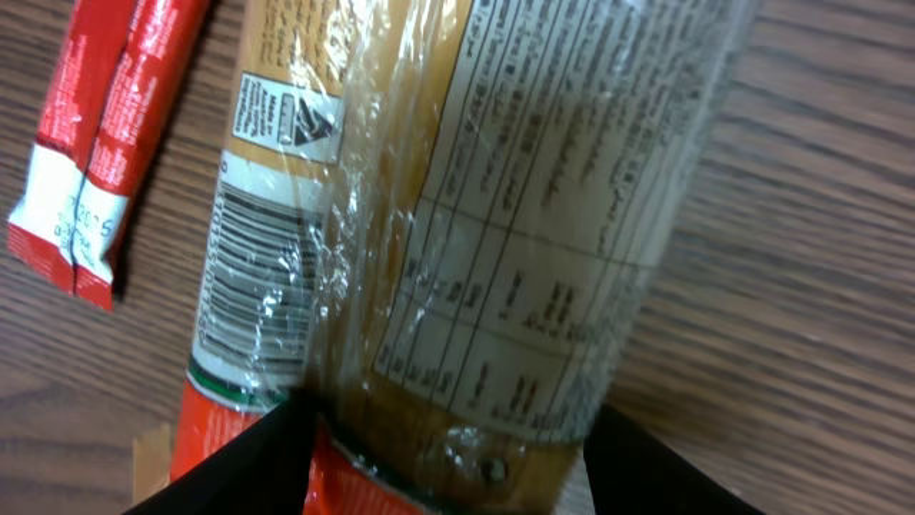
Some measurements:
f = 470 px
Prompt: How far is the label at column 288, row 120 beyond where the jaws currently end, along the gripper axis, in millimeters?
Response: 6 mm.

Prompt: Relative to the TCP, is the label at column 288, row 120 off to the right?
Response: nope

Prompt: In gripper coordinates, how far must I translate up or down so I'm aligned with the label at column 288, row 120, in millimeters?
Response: Up 60 mm.

